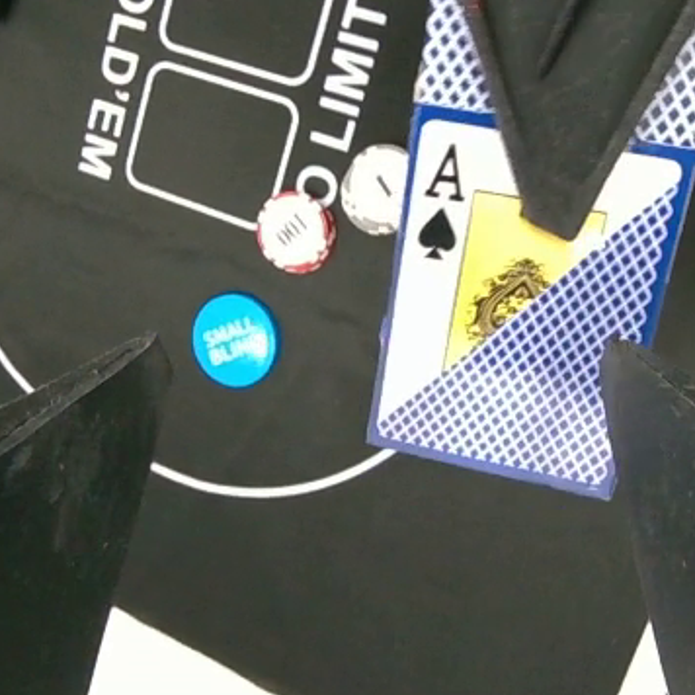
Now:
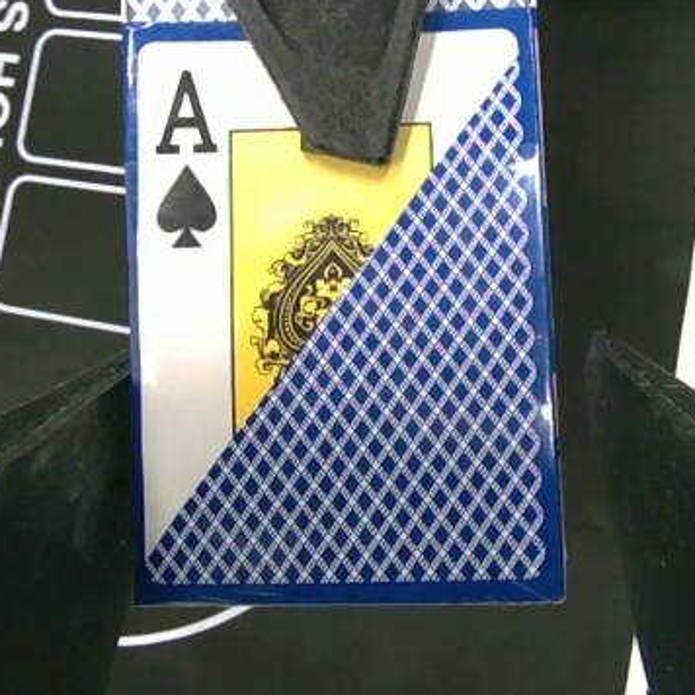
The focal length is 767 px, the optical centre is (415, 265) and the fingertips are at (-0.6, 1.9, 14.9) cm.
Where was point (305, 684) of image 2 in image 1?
[373, 555]
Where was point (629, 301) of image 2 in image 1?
out of view
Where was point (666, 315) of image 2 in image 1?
out of view
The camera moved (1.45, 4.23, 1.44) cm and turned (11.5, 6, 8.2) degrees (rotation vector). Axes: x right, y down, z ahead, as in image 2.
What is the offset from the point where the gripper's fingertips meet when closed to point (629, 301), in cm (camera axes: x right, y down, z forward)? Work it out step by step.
Same point in image 1: out of view, so can't triangulate
Depth ≈ 33.5 cm
Right of the camera = (x − centre x) × depth ÷ focal length = (629 − 415) × 33.5 ÷ 767 = 9.3 cm
Down from the camera = (y − centre y) × depth ÷ focal length = (301 − 265) × 33.5 ÷ 767 = 1.6 cm
Offset = (right, down, depth) − fingertips = (9.3, 1.6, 33.5) − (-0.6, 1.9, 14.9) = (9.9, -0.3, 18.6) cm
Would closing now pinch that exact spot? no
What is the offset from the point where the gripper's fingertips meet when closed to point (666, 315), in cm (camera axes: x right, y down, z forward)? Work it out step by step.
Same point in image 1: out of view, so can't triangulate
Depth ≈ 33.2 cm
Right of the camera = (x − centre x) × depth ÷ focal length = (666 − 415) × 33.2 ÷ 767 = 10.9 cm
Down from the camera = (y − centre y) × depth ÷ focal length = (315 − 265) × 33.2 ÷ 767 = 2.2 cm
Offset = (right, down, depth) − fingertips = (10.9, 2.2, 33.2) − (-0.6, 1.9, 14.9) = (11.5, 0.3, 18.3) cm
Would closing now pinch that exact spot? no
